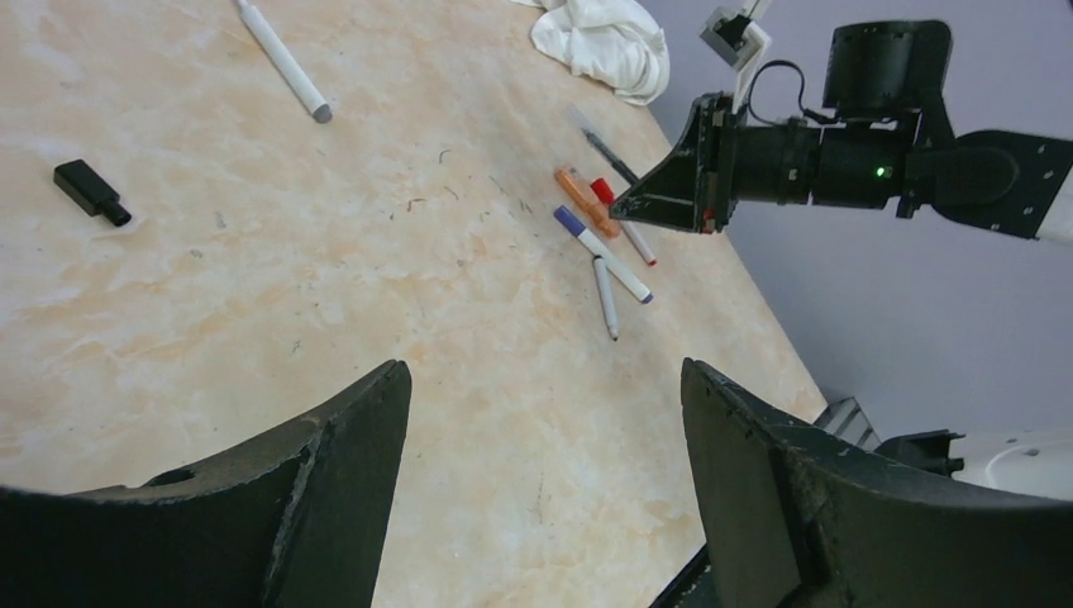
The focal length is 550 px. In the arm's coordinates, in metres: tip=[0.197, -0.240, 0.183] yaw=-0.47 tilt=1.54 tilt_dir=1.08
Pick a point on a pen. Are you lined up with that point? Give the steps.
Pen: pixel (597, 260)
Where the gripper would land if it went straight down: (329, 525)
Gap right in the picture ≈ 0.182 m
Gap up in the picture ≈ 0.267 m
Picture right, in the arm's axes = (cos(yaw), sin(yaw)) = (cos(-0.47), sin(-0.47)) = (0.892, -0.453)
Picture up, in the arm's axes = (-sin(yaw), cos(yaw)) = (0.453, 0.892)
Move = gap right × picture right + gap up × picture up = 0.182 × (0.892, -0.453) + 0.267 × (0.453, 0.892) = (0.283, 0.156) m
Goal = tip + move = (0.197, -0.240) + (0.283, 0.156) = (0.480, -0.084) m
Distance to move = √(0.283² + 0.156²) = 0.323 m
Lined up (within 0.02 m)? 0.323 ≥ 0.02, so no
